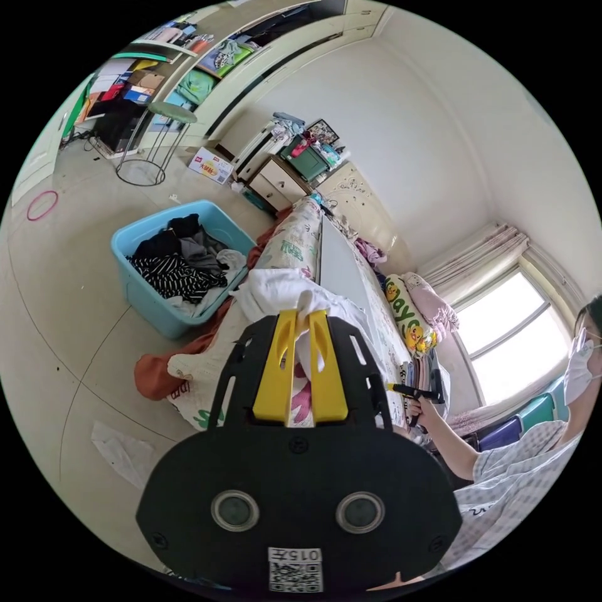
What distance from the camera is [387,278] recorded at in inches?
80.68

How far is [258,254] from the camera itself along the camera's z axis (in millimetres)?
711

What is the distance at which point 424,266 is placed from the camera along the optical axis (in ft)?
7.87

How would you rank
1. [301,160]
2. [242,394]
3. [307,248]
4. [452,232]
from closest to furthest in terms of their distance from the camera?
[242,394] < [307,248] < [301,160] < [452,232]

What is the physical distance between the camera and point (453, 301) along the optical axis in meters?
1.82

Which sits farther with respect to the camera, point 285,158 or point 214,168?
point 285,158

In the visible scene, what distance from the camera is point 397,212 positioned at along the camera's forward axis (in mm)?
2005

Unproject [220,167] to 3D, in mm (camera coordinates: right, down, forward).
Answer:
(-754, -1247, 1186)

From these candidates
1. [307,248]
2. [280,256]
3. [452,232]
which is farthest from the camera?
[452,232]

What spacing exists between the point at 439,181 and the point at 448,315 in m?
1.87

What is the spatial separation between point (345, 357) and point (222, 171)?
1.86 metres

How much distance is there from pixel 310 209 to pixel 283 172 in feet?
1.98

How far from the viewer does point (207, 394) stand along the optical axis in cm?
24.7

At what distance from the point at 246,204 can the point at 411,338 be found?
2.05 metres

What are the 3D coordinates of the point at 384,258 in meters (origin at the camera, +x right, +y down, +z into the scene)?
(1.055, -0.619, 2.122)

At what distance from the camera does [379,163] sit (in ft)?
5.32

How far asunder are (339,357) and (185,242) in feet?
2.32

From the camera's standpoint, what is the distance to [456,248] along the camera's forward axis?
206.0 centimetres

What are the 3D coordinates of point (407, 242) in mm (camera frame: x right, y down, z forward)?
(1554, -953, 2272)

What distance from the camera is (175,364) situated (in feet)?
0.76

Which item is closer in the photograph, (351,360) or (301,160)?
(351,360)

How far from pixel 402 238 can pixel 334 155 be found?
1501mm

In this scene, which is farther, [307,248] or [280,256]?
[307,248]
